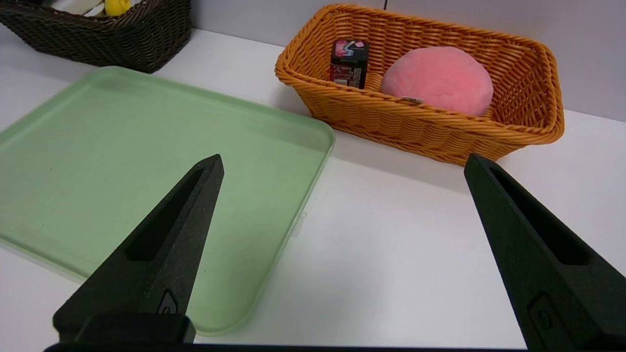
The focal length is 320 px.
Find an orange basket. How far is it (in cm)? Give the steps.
Location: (415, 125)
Opposite edges: (277, 60), (563, 114)
Size in pixels = sqrt((563 - 277)**2 + (114 - 60)**2) = 291 px
True size ~ 28.9 cm
Depth = focal length * true size / size in pixels = 320 * 28.9 / 291 = 31.8 cm
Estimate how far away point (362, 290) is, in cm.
27.7
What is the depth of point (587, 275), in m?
0.074
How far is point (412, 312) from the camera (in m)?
0.266
